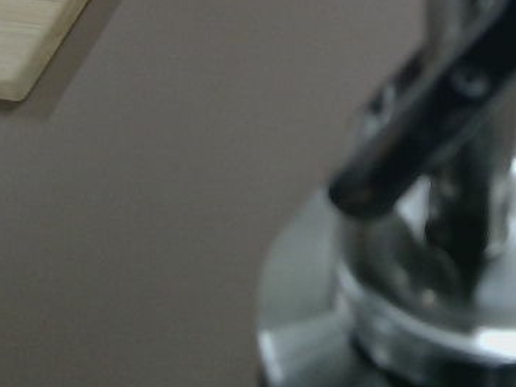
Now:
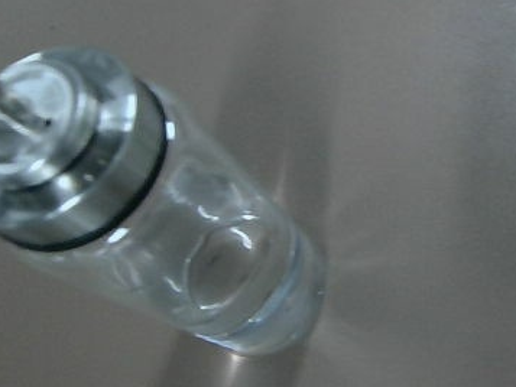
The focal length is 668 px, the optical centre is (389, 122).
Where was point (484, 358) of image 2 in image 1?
out of view
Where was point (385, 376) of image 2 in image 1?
out of view
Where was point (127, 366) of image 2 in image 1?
out of view
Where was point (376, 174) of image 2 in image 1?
out of view
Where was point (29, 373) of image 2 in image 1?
out of view
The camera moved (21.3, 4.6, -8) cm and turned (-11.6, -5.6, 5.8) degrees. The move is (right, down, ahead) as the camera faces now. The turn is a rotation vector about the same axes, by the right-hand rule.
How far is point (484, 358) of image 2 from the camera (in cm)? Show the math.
Match in image 1: out of view, so can't triangulate
Depth ≈ 28.0 cm
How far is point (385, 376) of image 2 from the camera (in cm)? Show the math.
Match in image 1: out of view, so can't triangulate
Depth ≈ 28.4 cm
